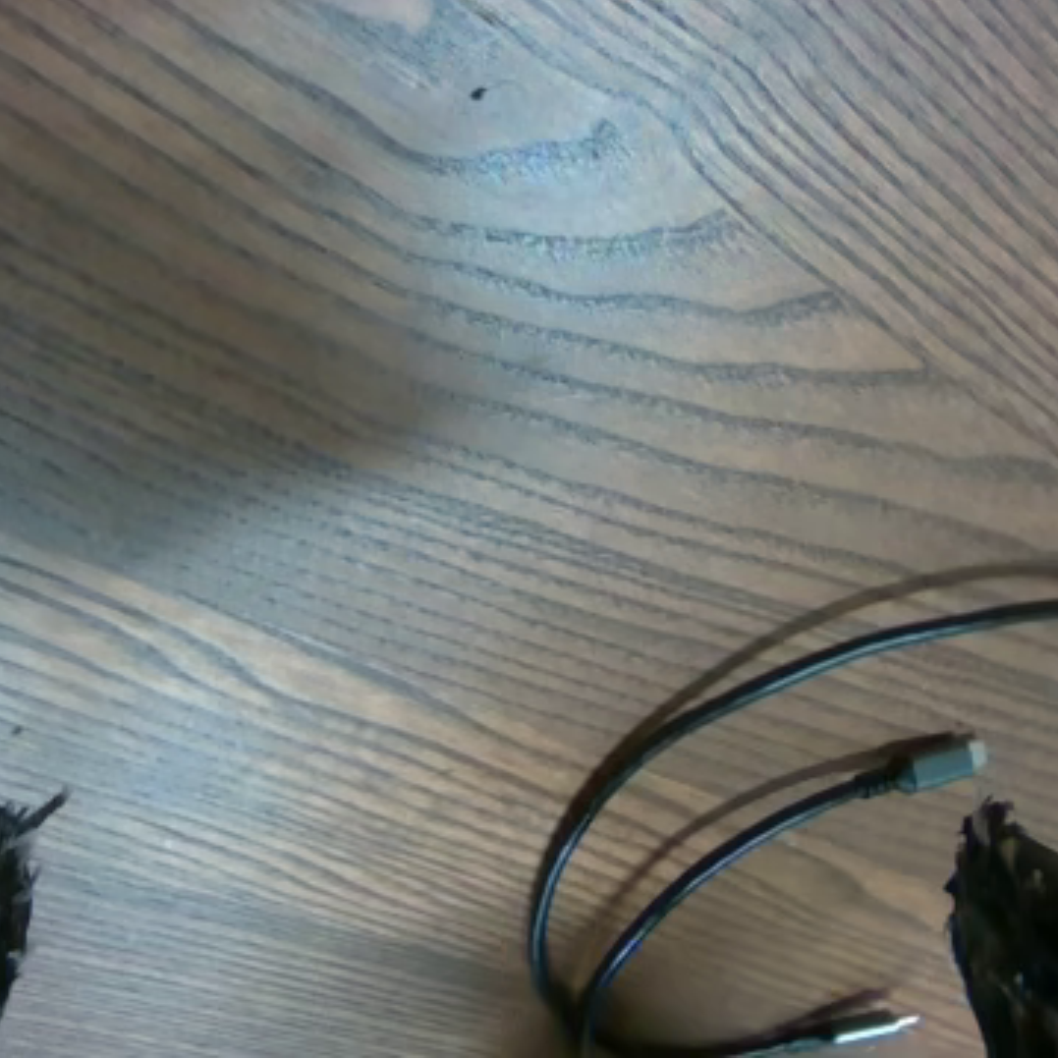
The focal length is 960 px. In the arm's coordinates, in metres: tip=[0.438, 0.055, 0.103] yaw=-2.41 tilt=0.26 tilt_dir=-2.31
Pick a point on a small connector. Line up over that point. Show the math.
Small connector: pixel (950, 761)
Where the gripper would land: (360, 474)
Error right in the image ≈ 0.163 m
Error up in the image ≈ -0.103 m
Image right, in the arm's axes = (cos(yaw), sin(yaw)) = (cos(-2.41), sin(-2.41)) = (-0.744, -0.668)
Image up, in the arm's axes = (-sin(yaw), cos(yaw)) = (0.668, -0.744)
Move = error right · image right + error up · image up = 0.163 · (-0.744, -0.668) + (-0.103) · (0.668, -0.744) = (-0.190, -0.032) m
Target = tip + move = (0.438, 0.055) + (-0.190, -0.032) = (0.248, 0.023) m
Length of the move = √((-0.190)² + (-0.032)²) = 0.193 m
Lined up already (within 0.02 m)? 0.193 ≥ 0.02, so no
